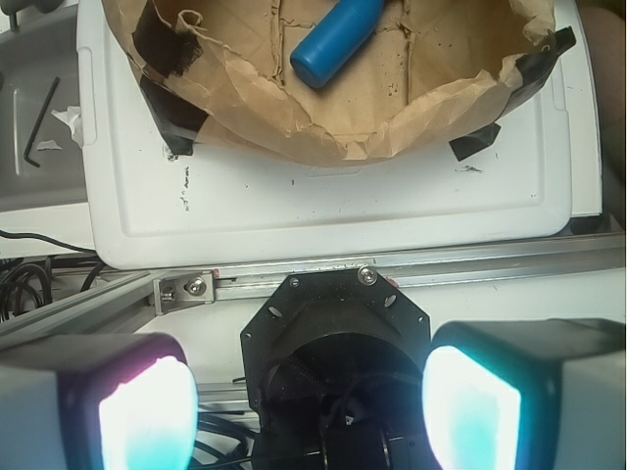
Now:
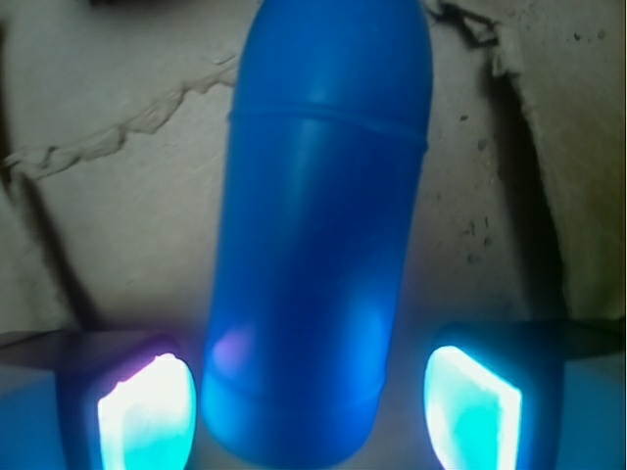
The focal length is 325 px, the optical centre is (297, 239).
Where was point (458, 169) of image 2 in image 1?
[392, 65]
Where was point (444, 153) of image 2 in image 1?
[390, 61]
